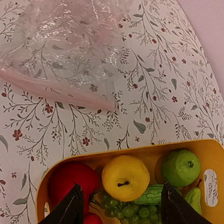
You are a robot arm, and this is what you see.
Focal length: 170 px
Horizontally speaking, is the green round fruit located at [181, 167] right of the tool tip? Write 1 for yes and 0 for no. 1
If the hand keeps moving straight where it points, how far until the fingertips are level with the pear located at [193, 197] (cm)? 10.5 centimeters
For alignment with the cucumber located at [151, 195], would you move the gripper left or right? right
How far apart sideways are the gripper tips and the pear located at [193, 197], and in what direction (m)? right 0.144 meters
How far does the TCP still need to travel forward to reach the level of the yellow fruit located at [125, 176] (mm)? 96 millimeters
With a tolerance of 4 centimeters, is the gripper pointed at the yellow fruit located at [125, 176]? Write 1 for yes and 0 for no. 0
